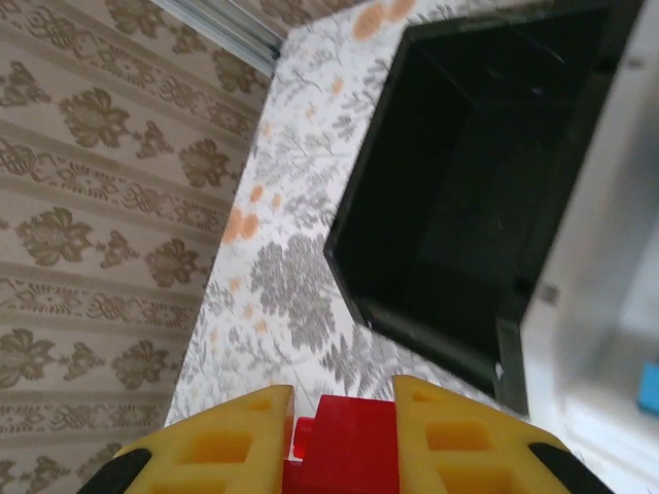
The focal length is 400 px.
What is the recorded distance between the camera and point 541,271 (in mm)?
148

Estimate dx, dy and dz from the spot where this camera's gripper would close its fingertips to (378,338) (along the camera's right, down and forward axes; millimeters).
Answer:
(32, 30, 198)

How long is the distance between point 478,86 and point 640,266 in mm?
138

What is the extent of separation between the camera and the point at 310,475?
72mm

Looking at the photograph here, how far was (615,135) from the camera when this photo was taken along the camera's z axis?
142mm

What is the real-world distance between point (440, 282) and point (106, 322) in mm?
430

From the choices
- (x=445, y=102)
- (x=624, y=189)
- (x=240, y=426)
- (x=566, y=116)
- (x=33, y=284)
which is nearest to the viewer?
(x=240, y=426)

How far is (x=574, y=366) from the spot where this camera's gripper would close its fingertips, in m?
0.125

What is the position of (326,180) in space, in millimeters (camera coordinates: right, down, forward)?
(-5, -62, 376)

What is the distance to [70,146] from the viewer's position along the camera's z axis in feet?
1.456

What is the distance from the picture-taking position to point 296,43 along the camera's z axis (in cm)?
48.1

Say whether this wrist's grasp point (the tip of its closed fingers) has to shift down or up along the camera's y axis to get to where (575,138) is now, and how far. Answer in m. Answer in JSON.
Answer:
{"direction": "up", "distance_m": 0.077}

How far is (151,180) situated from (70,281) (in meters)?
0.152

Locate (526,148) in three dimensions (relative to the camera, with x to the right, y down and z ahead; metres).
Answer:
(0.118, -0.059, 0.242)

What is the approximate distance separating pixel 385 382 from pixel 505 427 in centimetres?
21.9

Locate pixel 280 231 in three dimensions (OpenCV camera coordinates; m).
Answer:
(-0.053, -0.016, 0.410)

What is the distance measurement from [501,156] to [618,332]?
0.395 ft

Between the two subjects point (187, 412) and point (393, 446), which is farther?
point (187, 412)

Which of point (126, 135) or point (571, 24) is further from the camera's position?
point (126, 135)

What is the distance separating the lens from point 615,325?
18.9 centimetres

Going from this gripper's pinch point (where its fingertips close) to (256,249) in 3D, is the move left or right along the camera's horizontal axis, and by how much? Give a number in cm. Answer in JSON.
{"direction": "left", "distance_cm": 8.2}

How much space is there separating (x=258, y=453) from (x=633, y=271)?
0.646ft

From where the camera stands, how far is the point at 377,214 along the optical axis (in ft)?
0.806

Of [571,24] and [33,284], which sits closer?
[571,24]

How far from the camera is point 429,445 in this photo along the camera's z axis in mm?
64

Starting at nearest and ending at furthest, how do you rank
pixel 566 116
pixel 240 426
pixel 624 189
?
1. pixel 240 426
2. pixel 624 189
3. pixel 566 116

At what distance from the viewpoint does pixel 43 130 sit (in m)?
0.426
